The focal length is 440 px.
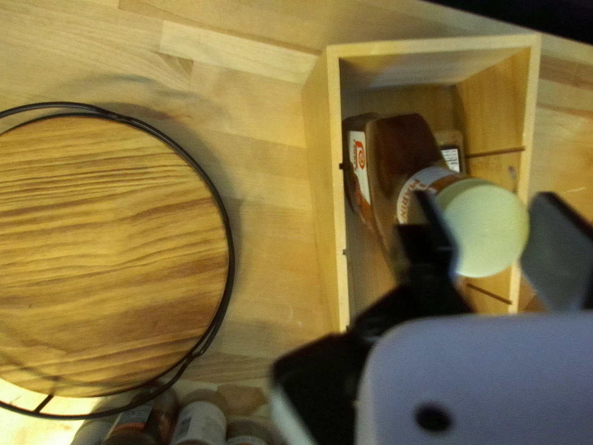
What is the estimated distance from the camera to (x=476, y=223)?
136 millimetres

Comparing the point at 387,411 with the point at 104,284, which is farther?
the point at 104,284

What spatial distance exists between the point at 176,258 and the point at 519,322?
31.8cm

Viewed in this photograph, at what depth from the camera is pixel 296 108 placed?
39.2 cm

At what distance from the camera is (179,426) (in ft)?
1.130

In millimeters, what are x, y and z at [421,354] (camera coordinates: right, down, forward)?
(21, 22, 73)

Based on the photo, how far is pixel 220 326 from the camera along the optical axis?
0.397 metres

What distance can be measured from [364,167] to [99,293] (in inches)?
9.55

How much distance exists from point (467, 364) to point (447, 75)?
0.330m

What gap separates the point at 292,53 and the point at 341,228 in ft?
0.599

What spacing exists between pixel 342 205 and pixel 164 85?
198mm

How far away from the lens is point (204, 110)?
1.256 ft

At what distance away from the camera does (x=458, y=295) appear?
106 mm

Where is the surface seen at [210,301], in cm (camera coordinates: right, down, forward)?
(-7.2, 6.6, 36.8)

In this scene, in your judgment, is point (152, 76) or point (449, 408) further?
point (152, 76)

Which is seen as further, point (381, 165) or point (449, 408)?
point (381, 165)

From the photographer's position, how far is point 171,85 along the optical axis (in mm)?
379

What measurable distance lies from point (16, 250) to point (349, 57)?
293 mm

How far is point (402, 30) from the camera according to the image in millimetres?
397

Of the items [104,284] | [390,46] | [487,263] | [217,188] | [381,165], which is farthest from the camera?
[217,188]

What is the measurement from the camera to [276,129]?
39.1 centimetres

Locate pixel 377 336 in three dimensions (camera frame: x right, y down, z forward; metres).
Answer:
(0.019, 0.026, 0.100)

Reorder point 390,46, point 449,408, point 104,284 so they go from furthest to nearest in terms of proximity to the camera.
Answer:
point 104,284
point 390,46
point 449,408
